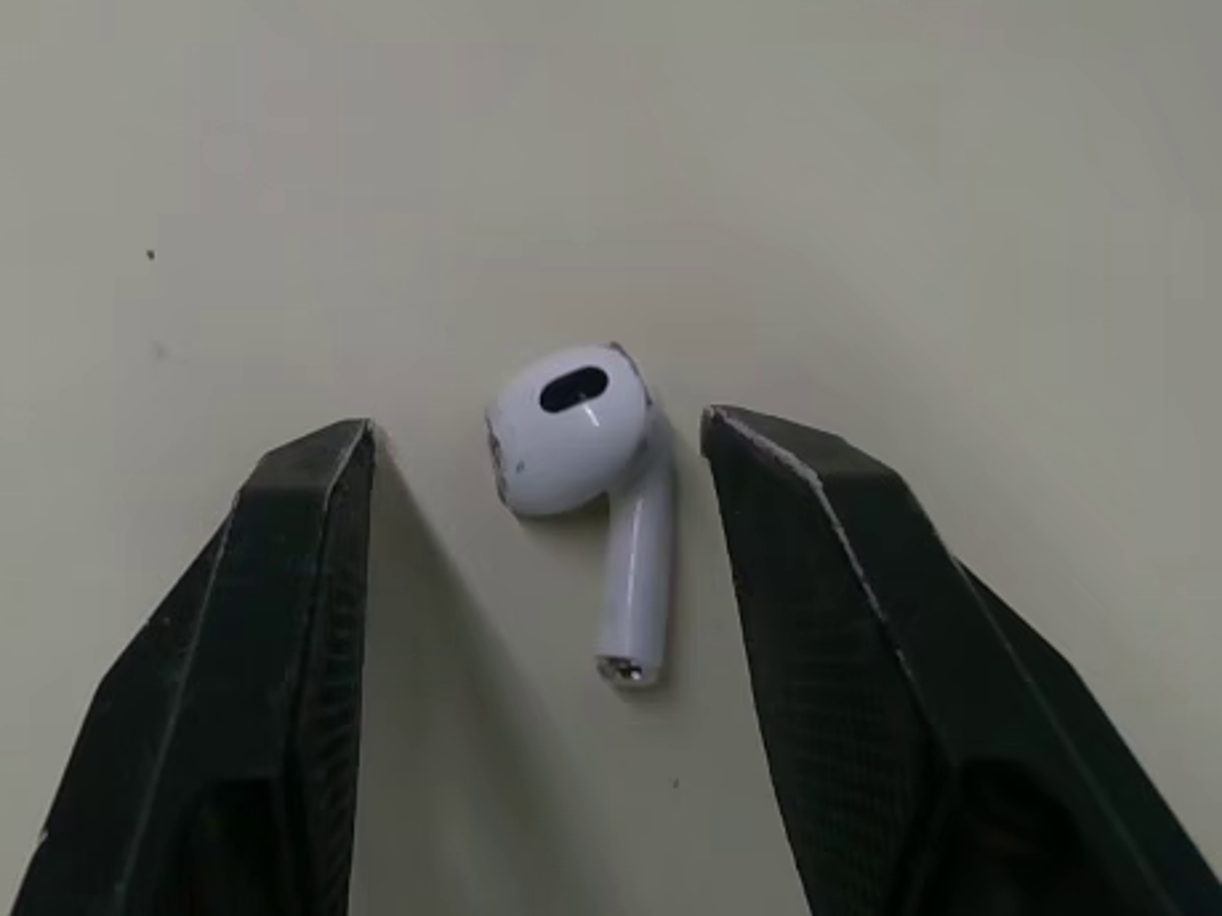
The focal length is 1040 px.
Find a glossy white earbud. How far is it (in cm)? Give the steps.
Location: (576, 427)
Edge pixels: (535, 365), (667, 629)
Apparent size = √((667 − 535)² + (629 − 365)²) = 295 px
True size ≈ 2.8 cm
Distance = focal length × true size ÷ apparent size = 1040 × 2.8 ÷ 295 = 9.9 cm
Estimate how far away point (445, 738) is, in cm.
9.5
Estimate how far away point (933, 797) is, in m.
0.060
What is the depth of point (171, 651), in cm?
6.7
